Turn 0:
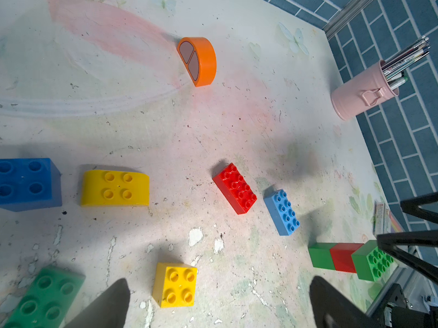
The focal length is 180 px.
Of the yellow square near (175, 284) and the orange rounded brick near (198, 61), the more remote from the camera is the orange rounded brick.
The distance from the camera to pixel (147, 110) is 24.5 centimeters.
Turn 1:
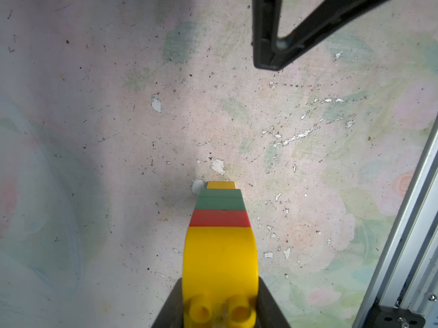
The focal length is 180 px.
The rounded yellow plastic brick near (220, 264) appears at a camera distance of 7.4 centimeters.
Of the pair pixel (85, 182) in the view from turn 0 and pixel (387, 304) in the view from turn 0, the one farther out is pixel (387, 304) in the view from turn 0.
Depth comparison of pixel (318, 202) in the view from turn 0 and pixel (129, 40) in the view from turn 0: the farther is pixel (318, 202) in the view from turn 0.
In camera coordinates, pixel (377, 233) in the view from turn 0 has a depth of 44.6 centimeters.
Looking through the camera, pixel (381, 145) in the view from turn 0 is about 61.6 centimeters away.
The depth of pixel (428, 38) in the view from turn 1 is 18.0 centimeters.
